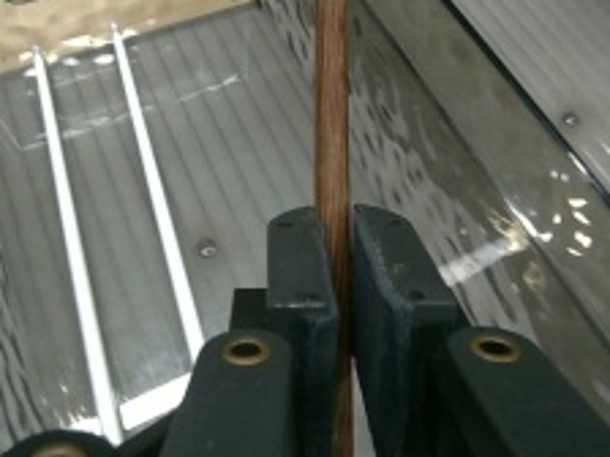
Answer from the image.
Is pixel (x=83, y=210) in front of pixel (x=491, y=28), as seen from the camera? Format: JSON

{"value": true}

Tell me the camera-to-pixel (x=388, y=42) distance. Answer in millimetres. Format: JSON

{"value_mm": 199}

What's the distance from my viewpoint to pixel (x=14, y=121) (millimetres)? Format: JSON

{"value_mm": 256}

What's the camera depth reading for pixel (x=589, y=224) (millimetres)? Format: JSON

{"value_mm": 179}

